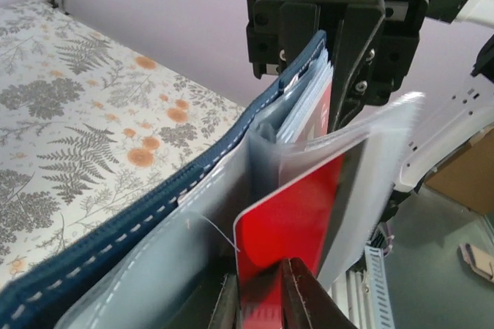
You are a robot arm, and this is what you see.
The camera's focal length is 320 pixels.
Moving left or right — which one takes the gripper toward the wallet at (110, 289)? Left.
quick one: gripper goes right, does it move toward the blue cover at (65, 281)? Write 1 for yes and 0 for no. 0
